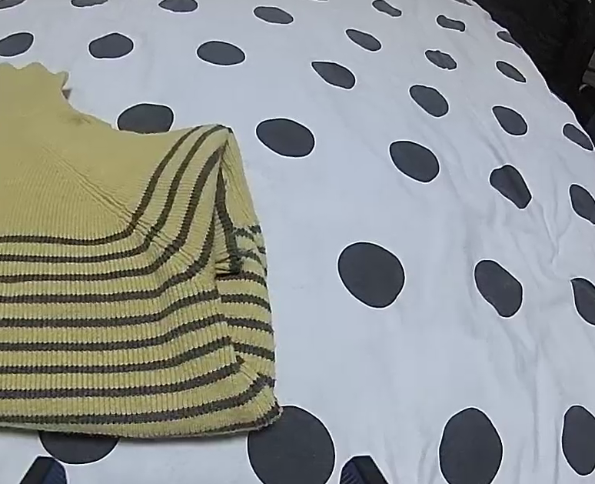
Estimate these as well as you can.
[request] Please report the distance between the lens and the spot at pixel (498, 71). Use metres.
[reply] 0.767 metres
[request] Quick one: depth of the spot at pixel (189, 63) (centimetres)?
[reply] 55.4 centimetres
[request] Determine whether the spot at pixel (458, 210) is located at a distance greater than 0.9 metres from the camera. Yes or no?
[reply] no
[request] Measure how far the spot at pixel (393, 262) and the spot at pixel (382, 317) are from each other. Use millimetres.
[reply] 60 millimetres
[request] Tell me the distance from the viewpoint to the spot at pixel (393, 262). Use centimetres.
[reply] 42.3 centimetres
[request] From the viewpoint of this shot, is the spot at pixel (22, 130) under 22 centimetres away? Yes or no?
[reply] no
